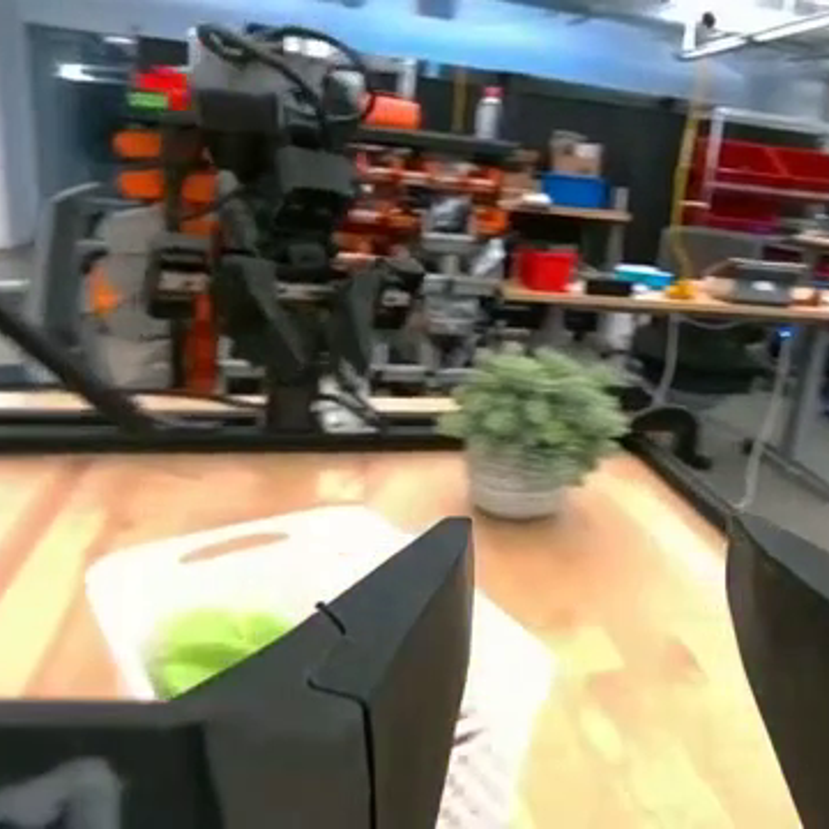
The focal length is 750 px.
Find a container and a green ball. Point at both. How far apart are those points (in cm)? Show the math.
Container: pixel (576, 192), depth ~ 489.3 cm
Green ball: pixel (213, 636), depth ~ 37.9 cm
Gap in the image plane ~ 168.0 cm
Depth gap = 489.3 - 37.9 = 451.4 cm
Distance = sqrt(gap in the image plane**2 + depth gap**2) = sqrt(168.0**2 + 451.4**2) = 481.6 cm
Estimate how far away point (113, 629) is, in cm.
43.9
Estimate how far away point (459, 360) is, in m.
2.434
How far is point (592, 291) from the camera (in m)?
2.546
